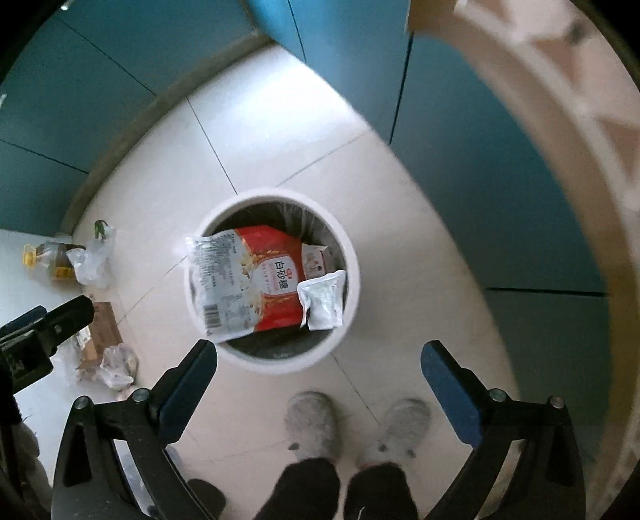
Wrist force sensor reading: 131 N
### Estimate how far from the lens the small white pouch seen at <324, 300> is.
roughly 31.3 cm

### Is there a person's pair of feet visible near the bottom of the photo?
Yes, there is.

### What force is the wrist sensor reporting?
131 N

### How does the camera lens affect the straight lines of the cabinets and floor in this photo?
The wide-angle lens makes them look curved, especially towards the edges.

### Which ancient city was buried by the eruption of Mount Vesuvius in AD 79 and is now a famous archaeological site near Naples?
The city was Pompeii.

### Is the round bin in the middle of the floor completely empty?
No, it isn't.

